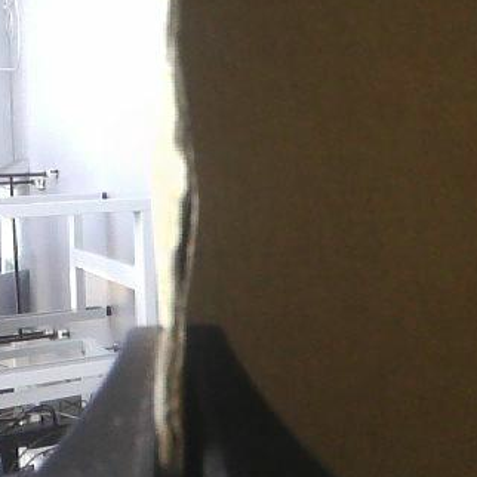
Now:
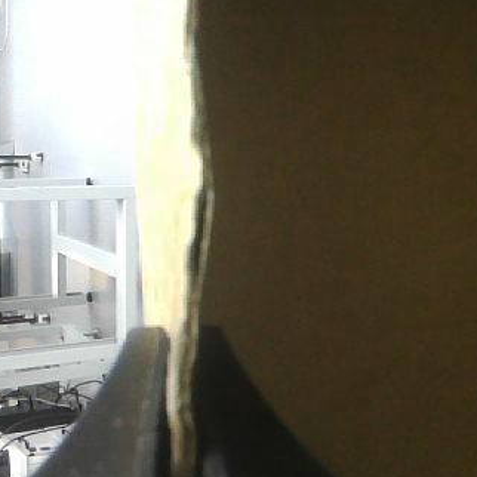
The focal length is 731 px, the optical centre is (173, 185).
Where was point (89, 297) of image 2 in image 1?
[108, 310]
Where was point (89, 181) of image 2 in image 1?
[105, 195]
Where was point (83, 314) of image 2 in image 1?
[103, 328]
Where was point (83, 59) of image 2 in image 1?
[95, 76]
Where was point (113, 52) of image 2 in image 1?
[124, 67]
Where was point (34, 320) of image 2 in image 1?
[54, 336]
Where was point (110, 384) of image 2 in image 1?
on the gripper
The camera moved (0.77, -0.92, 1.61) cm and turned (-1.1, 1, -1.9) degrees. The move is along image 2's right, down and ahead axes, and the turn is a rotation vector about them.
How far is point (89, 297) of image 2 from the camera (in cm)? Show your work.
Match in image 1: (108, 310)
Lens distortion: small
Without the rotation = (108, 310) rotated by (1.1, -1, 1.9) degrees = (91, 293)
Parallax in y = 293 − 297 = -4 px, too small to triangulate
Estimated depth ≈ 288.6 cm
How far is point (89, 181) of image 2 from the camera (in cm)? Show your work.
Match in image 1: (105, 195)
Lens distortion: small
Without the rotation = (105, 195) rotated by (1.1, -1, 1.9) degrees = (92, 178)
Parallax in x = 92 − 89 = 3 px, too small to triangulate
Estimated depth ≈ 283.1 cm
